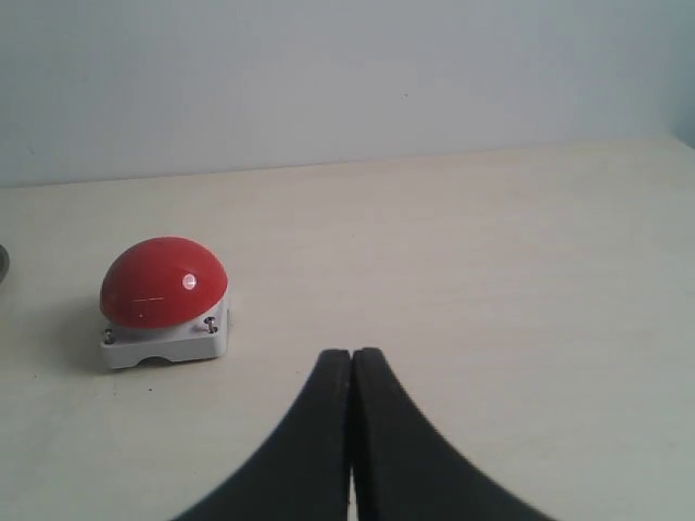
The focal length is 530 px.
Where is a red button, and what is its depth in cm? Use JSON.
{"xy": [165, 281], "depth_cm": 37.3}
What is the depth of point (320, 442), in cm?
7.9
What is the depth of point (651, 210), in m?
0.55
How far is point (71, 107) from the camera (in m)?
0.65
